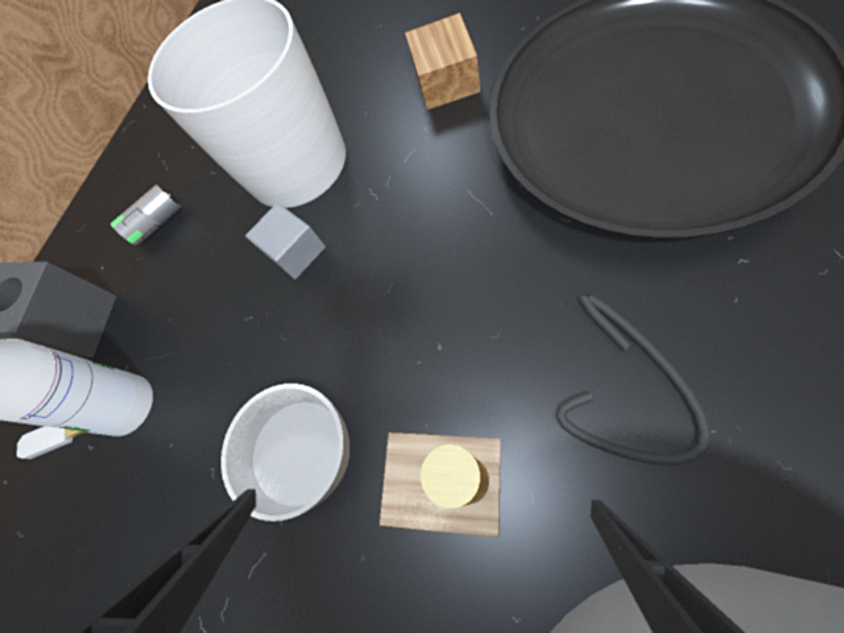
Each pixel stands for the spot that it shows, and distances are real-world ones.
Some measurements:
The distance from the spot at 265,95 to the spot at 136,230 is 18 cm.
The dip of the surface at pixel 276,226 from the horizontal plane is 0°.
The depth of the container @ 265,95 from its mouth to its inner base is 11 cm.
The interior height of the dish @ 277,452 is 2 cm.
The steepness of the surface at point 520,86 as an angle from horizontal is 29°.
